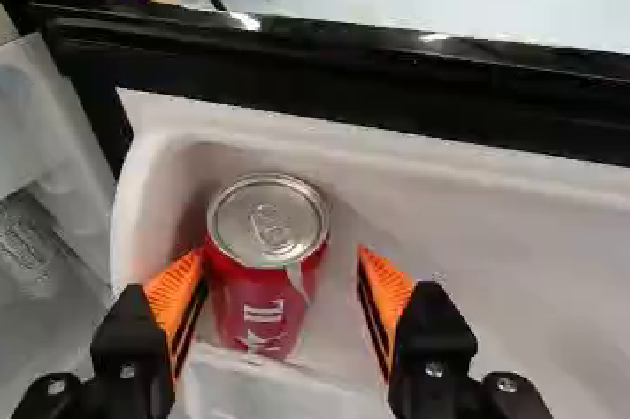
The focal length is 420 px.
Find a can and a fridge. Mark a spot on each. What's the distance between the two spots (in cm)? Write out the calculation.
Can: pixel (268, 221), depth ≈ 18.1 cm
Fridge: pixel (618, 213), depth ≈ 16.2 cm
Difference across the image ≈ 13.6 cm
Depth difference = 18.1 - 16.2 = 1.9 cm
Distance = √(difference across the image² + depth difference²) = √(13.6² + 1.9²) = 13.7 cm
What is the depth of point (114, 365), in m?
0.12
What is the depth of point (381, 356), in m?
0.16
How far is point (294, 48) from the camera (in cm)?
15.3
